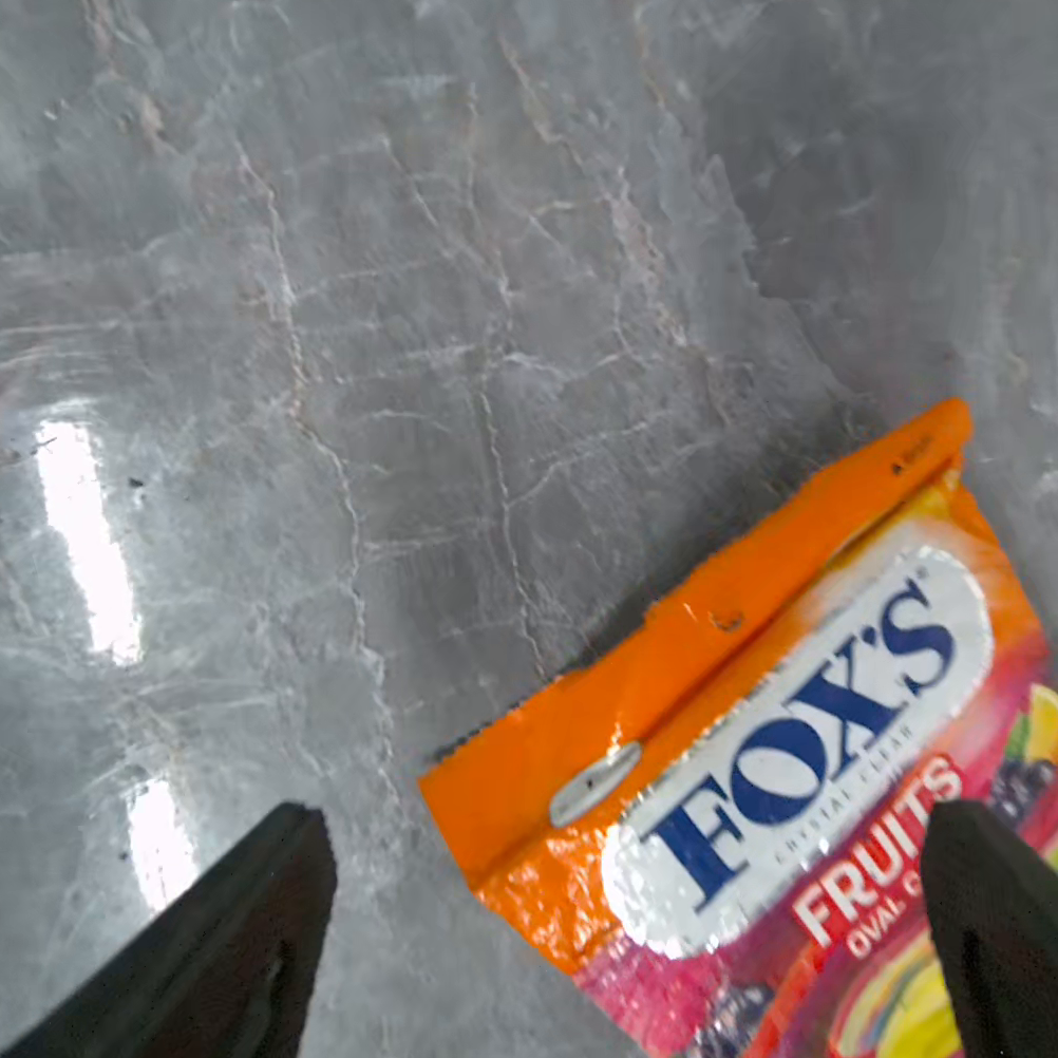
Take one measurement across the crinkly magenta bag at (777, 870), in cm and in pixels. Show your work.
Physical size ≈ 12.0 cm
Edges: (599, 1004), (1046, 671)
Size in the image = √((1046 − 599)² + (1004 − 671)²) = 557 px
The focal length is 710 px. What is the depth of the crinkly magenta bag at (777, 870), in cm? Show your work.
Depth = focal length × physical size / size in the image = 710 × 12.0 / 557 = 15.3 cm
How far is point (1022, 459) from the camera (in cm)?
18.1
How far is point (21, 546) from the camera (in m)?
0.126
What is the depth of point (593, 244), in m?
0.147
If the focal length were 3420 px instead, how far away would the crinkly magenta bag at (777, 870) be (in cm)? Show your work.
Depth = focal length × physical size / size in the image = 3420 × 12.0 / 557 = 73.7 cm
